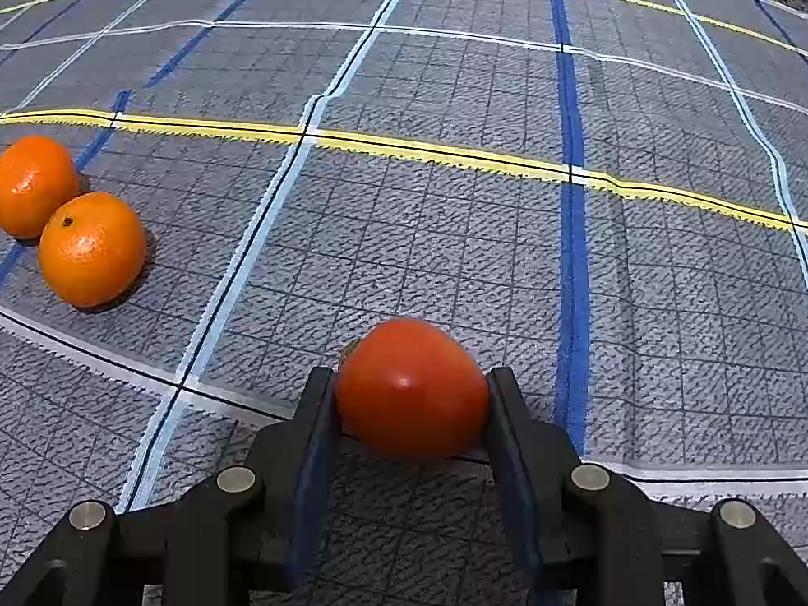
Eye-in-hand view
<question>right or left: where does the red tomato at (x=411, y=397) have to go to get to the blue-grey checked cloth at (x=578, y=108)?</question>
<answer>right</answer>
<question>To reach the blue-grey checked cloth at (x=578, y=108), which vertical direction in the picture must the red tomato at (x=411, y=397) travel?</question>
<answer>up</answer>
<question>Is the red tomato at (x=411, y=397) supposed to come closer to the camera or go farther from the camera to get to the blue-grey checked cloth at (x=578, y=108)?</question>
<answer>farther</answer>
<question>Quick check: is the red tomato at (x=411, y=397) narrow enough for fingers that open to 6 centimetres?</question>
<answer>yes</answer>
